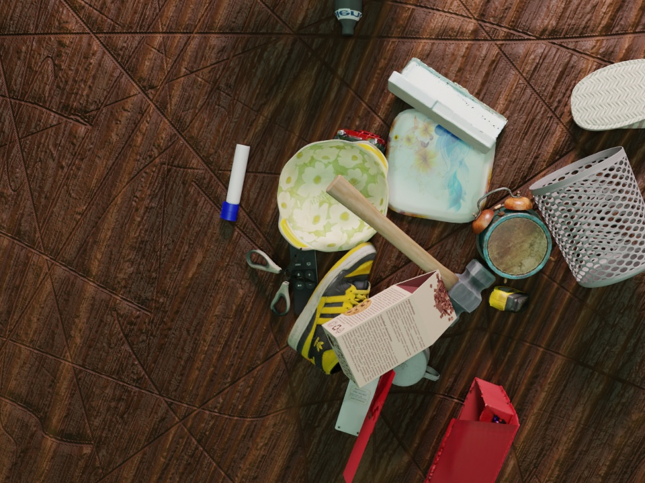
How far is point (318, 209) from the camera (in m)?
1.03
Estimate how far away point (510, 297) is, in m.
1.04
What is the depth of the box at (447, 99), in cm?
101.1
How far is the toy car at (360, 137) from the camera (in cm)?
105.5
